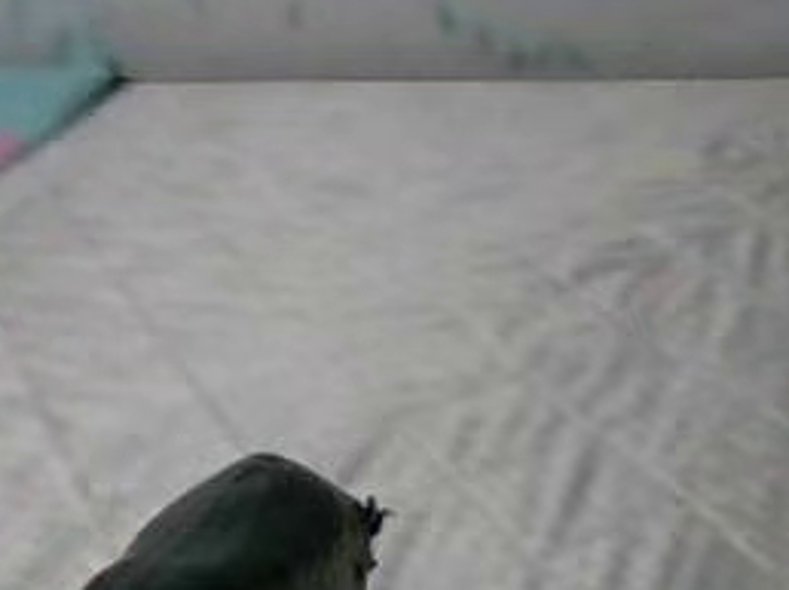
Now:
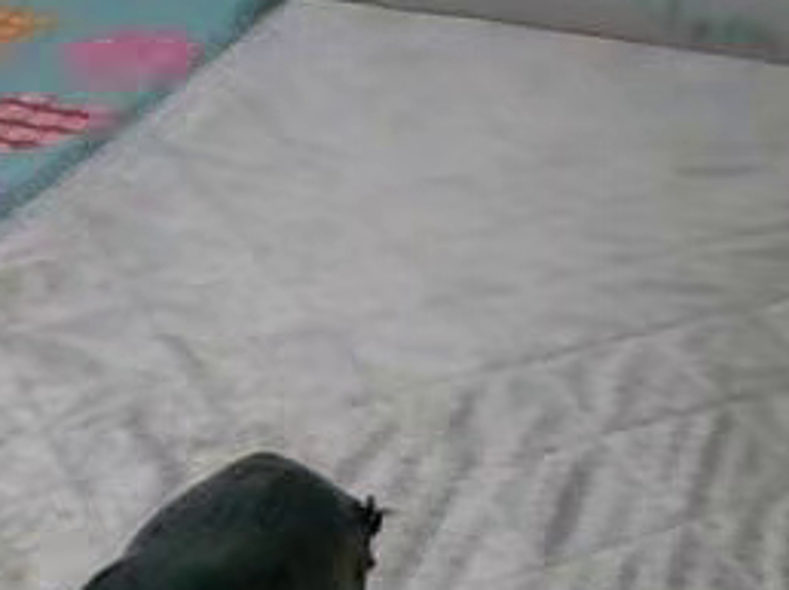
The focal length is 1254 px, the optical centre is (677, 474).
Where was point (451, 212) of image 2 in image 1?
[202, 266]
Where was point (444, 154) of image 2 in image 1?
[218, 212]
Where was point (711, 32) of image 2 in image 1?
[522, 59]
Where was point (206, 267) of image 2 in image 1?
out of view
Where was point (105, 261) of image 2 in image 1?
out of view
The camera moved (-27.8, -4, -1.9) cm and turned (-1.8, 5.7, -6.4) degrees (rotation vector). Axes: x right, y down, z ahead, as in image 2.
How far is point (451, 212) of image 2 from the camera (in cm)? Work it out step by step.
In image 1: (202, 266)
Lens distortion: small
Corrected for the turn = (202, 266) rotated by (1.8, -5.7, 6.4) degrees = (80, 154)
Parallax in x = 80 − 451 = -371 px
Pixels from centre = 80 − 677 = -597 px
Depth = (focal length × move right − pixels from centre × move ahead) / parallax = (1254 × (-27.8) − (-597) × (-1.9)) / (-371) = (-34861.2 − 1134.3) / (-371) = -35995.5 / (-371) = 97.0 cm
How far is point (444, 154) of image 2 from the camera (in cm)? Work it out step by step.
In image 1: (218, 212)
Lens distortion: small
Corrected for the turn = (218, 212) rotated by (1.8, -5.7, 6.4) degrees = (103, 99)
Parallax in x = 103 − 444 = -341 px
Pixels from centre = 103 − 677 = -574 px
Depth = (focal length × move right − pixels from centre × move ahead) / parallax = (1254 × (-27.8) − (-574) × (-1.9)) / (-341) = (-34861.2 − 1090.6) / (-341) = -35951.8 / (-341) = 105.4 cm
